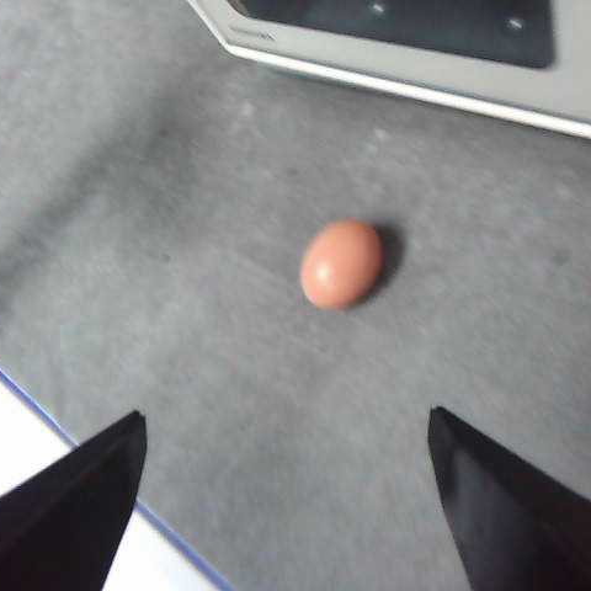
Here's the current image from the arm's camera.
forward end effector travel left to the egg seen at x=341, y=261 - 0.21 meters.
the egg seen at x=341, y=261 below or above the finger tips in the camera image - Above.
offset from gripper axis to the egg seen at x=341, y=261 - 0.03 meters to the right, 0.03 meters down.
